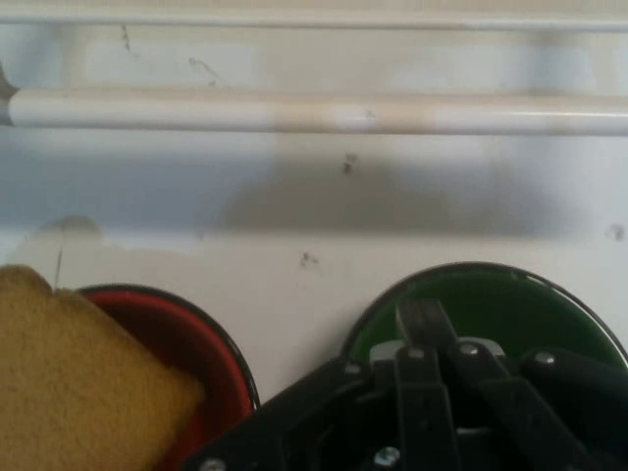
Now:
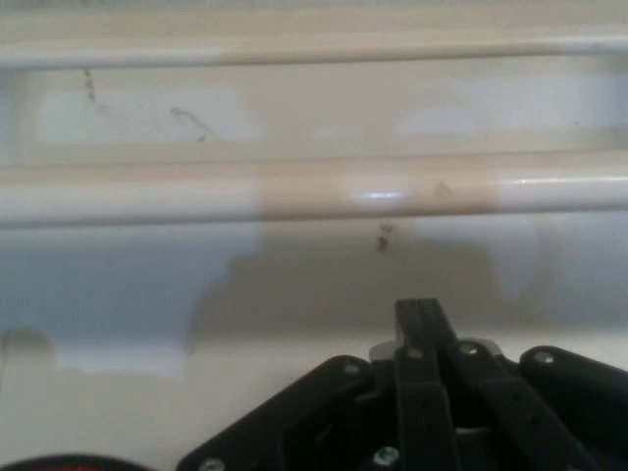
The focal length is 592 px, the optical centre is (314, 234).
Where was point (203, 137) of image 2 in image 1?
[214, 82]
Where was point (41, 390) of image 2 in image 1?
[92, 260]
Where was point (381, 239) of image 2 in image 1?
[346, 165]
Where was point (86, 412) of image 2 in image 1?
[125, 276]
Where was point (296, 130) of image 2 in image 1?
[287, 80]
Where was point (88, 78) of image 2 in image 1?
[125, 33]
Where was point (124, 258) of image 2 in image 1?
[152, 170]
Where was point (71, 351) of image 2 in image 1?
[113, 234]
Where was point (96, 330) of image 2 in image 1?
[132, 220]
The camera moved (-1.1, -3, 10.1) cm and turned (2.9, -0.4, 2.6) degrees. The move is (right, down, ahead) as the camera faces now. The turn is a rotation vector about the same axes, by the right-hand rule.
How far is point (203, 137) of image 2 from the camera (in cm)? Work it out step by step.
Same point in image 1: (214, 82)
Lens distortion: small
Corrected for the turn = (214, 82) rotated by (-2.9, 0.4, -2.6) degrees = (213, 118)
Disparity in y = 118 - 137 = -19 px
Pixels from centre = 118 - 234 = -116 px
Depth = (focal length * move down - pixels from centre * move ahead) / disparity = (592 * (-3) - (-116) * 10.1) / (-19) = (-1776 - (-1171.6)) / (-19) = -604.4 / (-19) = 31.8 cm
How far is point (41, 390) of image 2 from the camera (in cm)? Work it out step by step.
Same point in image 1: (92, 260)
Lens distortion: small
Corrected for the turn = (92, 260) rotated by (-2.9, 0.4, -2.6) degrees = (98, 300)
Disparity in y = 300 - 390 = -90 px
Pixels from centre = 300 - 234 = 66 px
Depth = (focal length * move down - pixels from centre * move ahead) / disparity = (592 * (-3) - 66 * 10.1) / (-90) = (-1776 - 666.6) / (-90) = -2442.6 / (-90) = 27.1 cm
